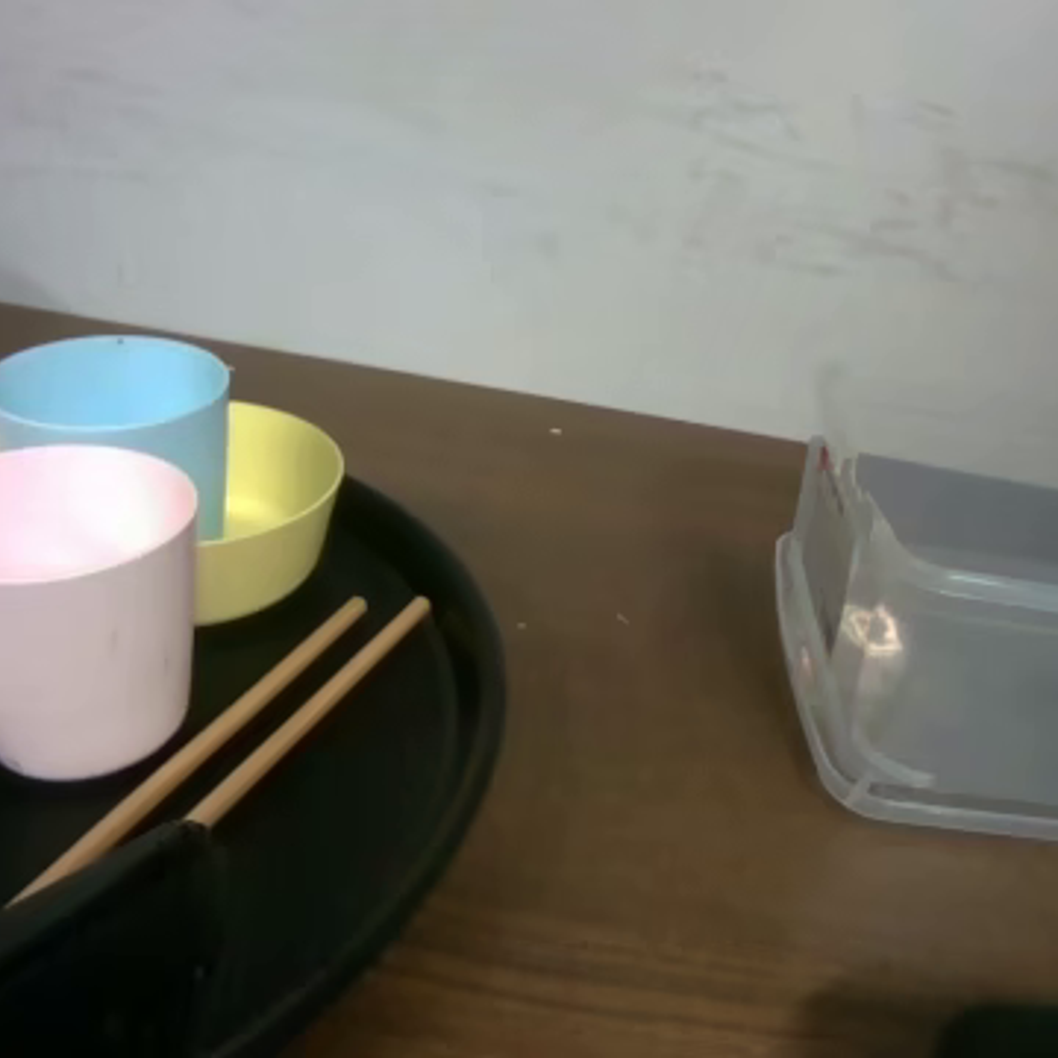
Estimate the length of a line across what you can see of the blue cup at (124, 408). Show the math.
Actual size ≈ 8.0 cm
Edges: (13, 356), (226, 456)
Size in pixels = √((226 − 13)² + (456 − 356)²) = 235 px
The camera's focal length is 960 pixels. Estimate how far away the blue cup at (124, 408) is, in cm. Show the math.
Depth = focal length × actual size / size in pixels = 960 × 8.0 / 235 = 32.7 cm
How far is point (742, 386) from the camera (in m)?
0.616
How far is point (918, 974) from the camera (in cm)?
28.8
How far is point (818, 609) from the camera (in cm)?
37.8
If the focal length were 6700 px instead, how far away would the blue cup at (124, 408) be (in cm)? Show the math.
Depth = focal length × actual size / size in pixels = 6700 × 8.0 / 235 = 228.1 cm
